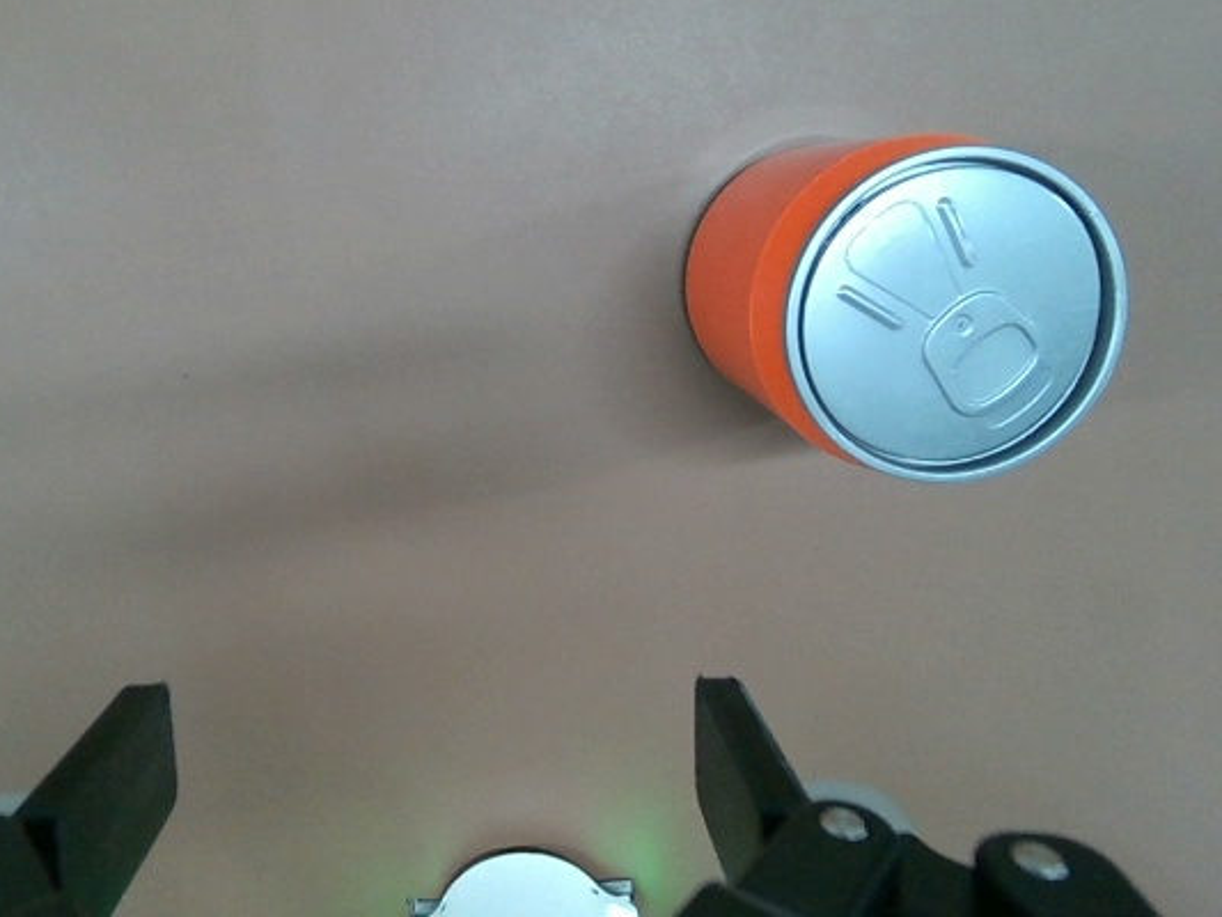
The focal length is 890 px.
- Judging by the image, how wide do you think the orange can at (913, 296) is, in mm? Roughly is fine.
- Approx. 162 mm.
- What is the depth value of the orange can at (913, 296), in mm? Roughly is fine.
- Approx. 422 mm.
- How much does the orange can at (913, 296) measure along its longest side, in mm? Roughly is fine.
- Approx. 242 mm.
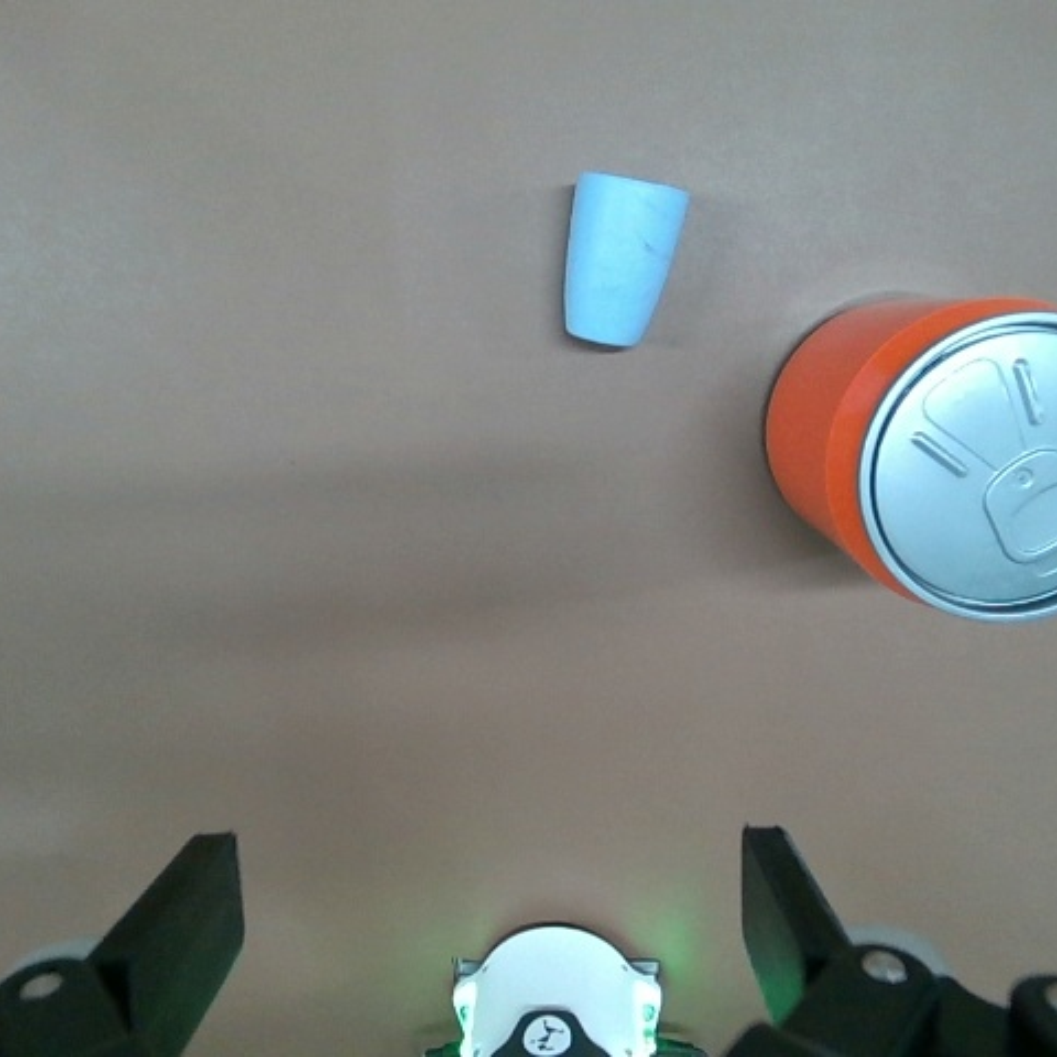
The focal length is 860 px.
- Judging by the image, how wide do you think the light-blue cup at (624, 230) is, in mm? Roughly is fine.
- Approx. 69 mm.
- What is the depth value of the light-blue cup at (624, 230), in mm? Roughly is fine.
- Approx. 556 mm.
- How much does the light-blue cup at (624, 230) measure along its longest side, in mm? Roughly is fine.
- Approx. 108 mm.
